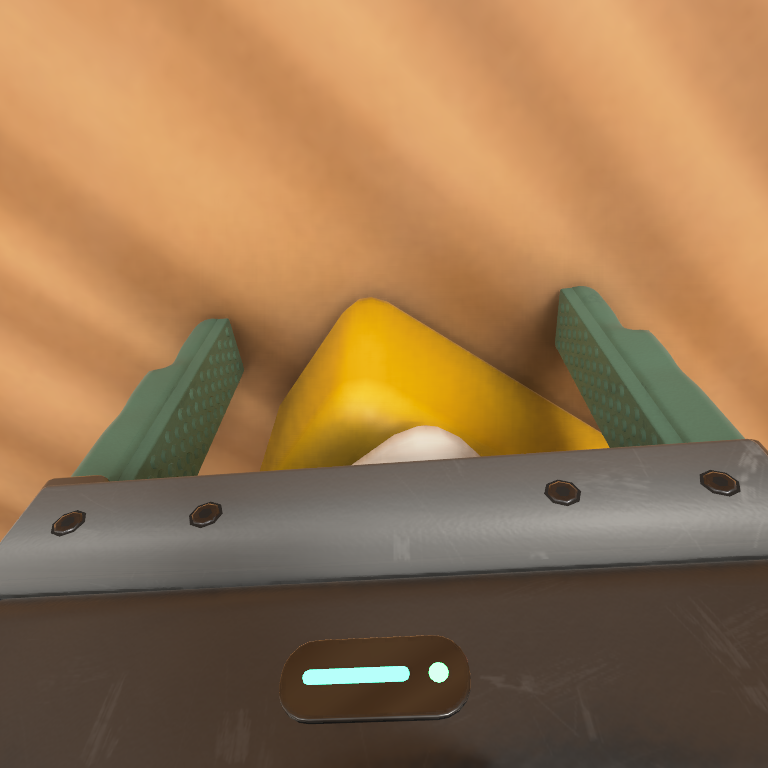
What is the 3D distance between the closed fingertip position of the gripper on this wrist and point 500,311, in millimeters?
34

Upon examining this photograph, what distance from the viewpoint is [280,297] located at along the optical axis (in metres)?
0.157

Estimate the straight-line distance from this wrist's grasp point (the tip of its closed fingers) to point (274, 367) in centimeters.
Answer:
4.2

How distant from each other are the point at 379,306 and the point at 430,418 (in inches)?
1.70

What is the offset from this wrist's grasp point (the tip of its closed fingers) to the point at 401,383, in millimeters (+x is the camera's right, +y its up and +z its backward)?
(1, -17, 46)

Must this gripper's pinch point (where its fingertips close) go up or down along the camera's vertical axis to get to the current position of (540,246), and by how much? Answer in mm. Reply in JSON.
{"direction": "up", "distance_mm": 23}

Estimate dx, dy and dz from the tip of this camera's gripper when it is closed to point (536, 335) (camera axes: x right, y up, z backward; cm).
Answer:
(4.6, -0.1, 0.0)

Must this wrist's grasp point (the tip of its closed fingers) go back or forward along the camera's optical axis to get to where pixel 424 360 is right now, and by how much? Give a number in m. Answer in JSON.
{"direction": "back", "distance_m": 0.029}

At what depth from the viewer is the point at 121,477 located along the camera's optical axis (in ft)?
0.336

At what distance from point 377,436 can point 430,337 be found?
0.047 m

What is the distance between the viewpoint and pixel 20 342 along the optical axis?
0.167 metres

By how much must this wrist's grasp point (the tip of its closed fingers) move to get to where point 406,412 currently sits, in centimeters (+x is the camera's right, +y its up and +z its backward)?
(0.2, -2.3, 5.1)

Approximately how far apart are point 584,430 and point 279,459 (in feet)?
0.326

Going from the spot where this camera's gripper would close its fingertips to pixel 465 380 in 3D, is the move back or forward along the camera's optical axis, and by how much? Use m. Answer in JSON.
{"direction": "back", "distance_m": 0.023}

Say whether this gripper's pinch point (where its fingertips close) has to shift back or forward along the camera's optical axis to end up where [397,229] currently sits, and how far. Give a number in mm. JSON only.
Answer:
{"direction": "back", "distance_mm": 18}

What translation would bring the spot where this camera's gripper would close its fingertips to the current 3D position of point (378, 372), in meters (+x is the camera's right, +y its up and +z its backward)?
(-0.004, -0.014, 0.047)

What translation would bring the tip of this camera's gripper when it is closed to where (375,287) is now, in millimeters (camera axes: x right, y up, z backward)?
(-6, 12, 8)

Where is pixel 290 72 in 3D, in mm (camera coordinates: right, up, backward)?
(-23, 76, -124)

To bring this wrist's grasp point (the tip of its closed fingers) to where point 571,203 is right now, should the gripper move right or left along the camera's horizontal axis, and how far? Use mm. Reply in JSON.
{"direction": "right", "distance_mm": 48}

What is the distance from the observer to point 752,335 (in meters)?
0.162
